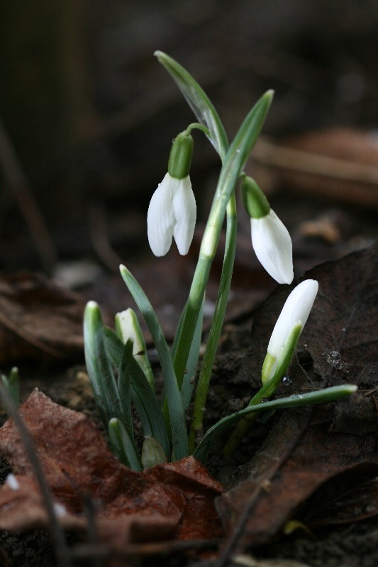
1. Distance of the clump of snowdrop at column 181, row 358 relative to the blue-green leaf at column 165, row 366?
0.6 inches.
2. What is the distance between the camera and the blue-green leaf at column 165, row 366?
10.2 inches.
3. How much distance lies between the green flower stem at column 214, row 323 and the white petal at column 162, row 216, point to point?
1.3 inches.
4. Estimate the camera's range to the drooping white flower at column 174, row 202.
10.3 inches.
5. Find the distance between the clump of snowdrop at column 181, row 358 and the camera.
10.7 inches.
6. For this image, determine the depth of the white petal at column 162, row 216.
10.3 inches.
